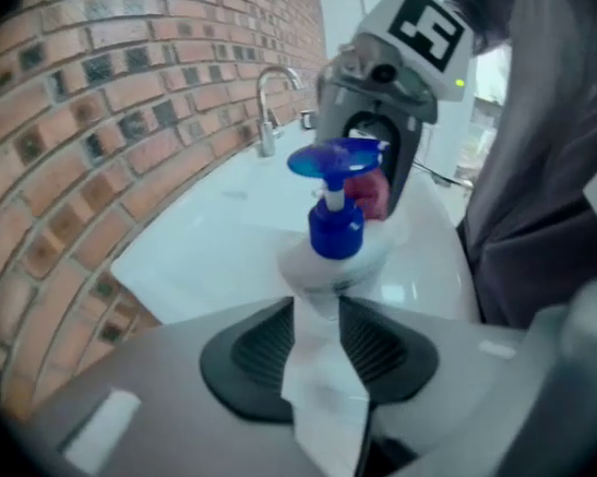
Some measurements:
> Which would the camera see as farther away: the soap dispenser @ (x=333, y=233) or the spot at pixel (x=415, y=238)?
The spot at pixel (x=415, y=238).
> Is it the case that the spot at pixel (x=402, y=95) is closer to the camera than the spot at pixel (x=295, y=139)?
Yes.
> Now find how far the spot at pixel (x=390, y=80) is from the spot at pixel (x=415, y=238).
8.6 inches.
